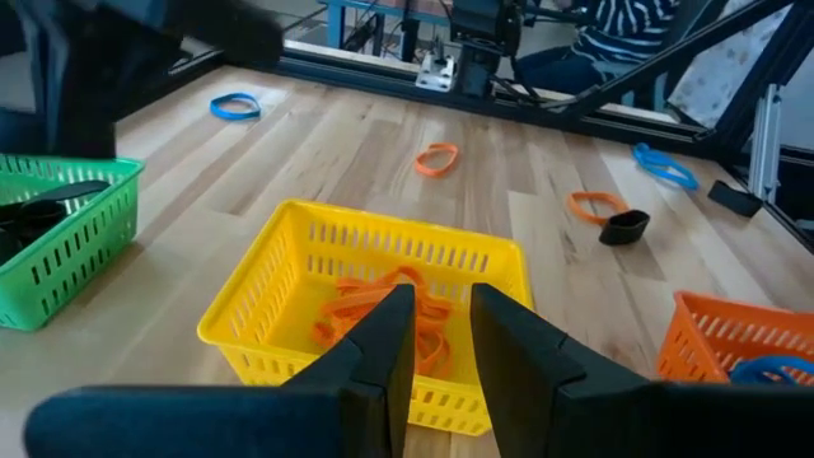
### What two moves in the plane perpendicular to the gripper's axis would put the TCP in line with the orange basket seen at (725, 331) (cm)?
18.2cm to the right and 8.6cm down

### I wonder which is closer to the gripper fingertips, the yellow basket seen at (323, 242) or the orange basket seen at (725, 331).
the yellow basket

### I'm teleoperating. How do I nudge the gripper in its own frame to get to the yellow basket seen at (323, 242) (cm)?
6.6cm to the left, 4.2cm down and 15.2cm forward

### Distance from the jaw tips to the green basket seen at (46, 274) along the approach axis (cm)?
roughly 9.6cm

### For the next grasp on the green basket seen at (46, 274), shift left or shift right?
left

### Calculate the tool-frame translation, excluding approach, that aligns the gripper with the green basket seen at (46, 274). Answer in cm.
20.1cm to the left and 3.8cm down

